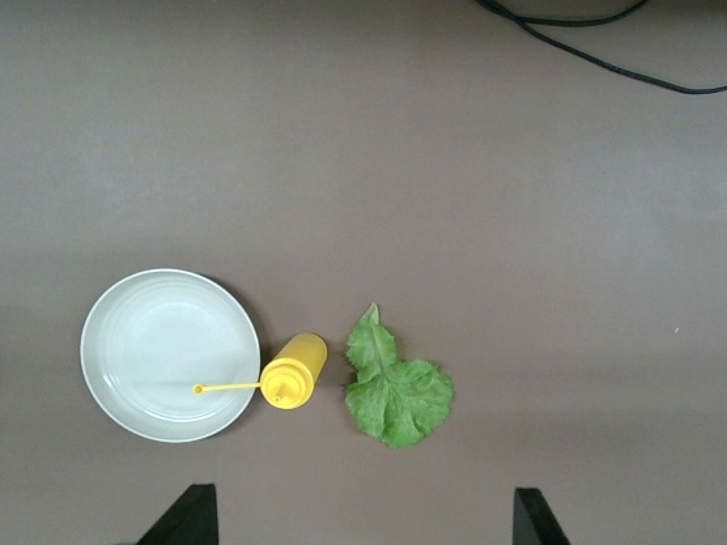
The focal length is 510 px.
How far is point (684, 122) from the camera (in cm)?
57.1
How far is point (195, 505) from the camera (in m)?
0.135
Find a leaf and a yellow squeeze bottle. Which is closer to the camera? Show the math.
Leaf: pixel (398, 399), depth: about 58.9 cm
Yellow squeeze bottle: pixel (288, 378), depth: about 44.3 cm
Depths: 44.3 < 58.9
Answer: yellow squeeze bottle
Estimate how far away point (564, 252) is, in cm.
58.7
